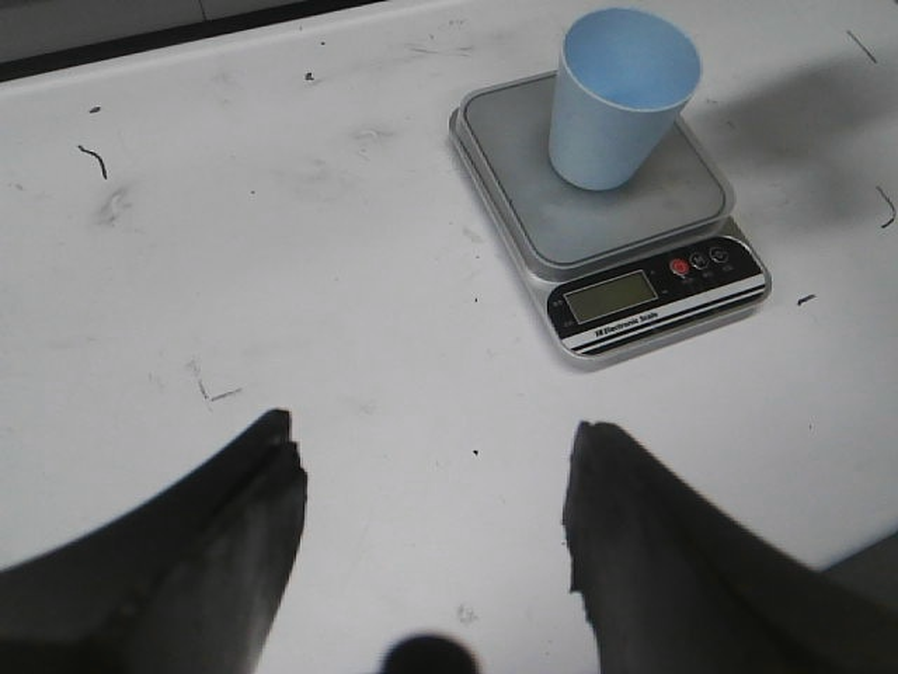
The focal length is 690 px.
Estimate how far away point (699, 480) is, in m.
0.383
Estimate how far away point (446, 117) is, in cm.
49.8
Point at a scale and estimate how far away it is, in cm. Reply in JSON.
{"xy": [634, 267], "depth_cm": 42.2}
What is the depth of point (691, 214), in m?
0.427
